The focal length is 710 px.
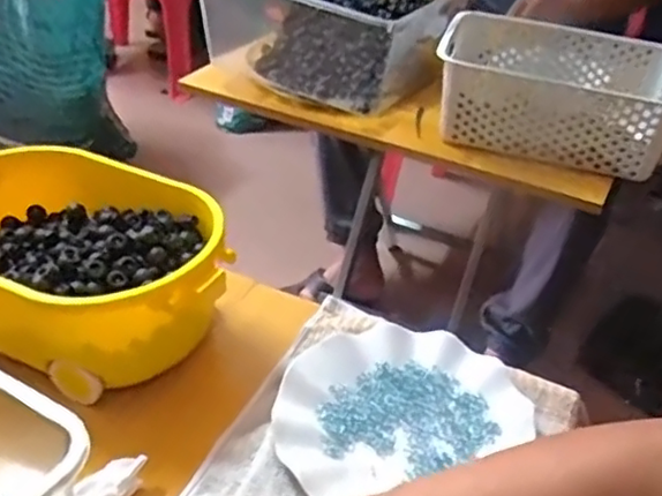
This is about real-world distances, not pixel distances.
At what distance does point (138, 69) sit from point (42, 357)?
1.968 m

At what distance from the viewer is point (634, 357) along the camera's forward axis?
1.211m

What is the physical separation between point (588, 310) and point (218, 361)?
0.800 m

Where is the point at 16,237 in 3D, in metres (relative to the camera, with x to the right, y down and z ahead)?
(-0.253, -0.008, 0.605)

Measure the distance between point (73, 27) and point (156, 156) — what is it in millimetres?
662

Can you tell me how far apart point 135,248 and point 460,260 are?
1077mm

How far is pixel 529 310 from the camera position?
1.194 metres

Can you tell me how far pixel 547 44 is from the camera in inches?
38.57

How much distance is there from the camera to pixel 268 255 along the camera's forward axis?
224.4 cm

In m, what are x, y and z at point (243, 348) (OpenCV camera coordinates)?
(-0.075, 0.089, 0.627)

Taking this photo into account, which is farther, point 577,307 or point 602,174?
point 577,307

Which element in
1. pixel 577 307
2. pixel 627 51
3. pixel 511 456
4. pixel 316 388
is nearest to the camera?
pixel 511 456

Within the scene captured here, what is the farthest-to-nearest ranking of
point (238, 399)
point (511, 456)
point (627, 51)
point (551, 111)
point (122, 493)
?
1. point (627, 51)
2. point (551, 111)
3. point (238, 399)
4. point (122, 493)
5. point (511, 456)

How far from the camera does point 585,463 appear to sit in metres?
0.358

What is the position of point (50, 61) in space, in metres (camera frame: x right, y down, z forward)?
(-0.576, -0.383, 1.561)

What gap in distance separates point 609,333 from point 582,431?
2.950 feet

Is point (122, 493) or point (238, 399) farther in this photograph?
point (238, 399)

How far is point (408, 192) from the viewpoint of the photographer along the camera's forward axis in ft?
5.076

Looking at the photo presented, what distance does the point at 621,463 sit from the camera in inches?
14.01

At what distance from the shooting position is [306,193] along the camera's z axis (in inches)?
81.49

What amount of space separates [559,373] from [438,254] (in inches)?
16.32

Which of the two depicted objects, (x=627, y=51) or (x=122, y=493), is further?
(x=627, y=51)

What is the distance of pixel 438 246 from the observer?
1.543m
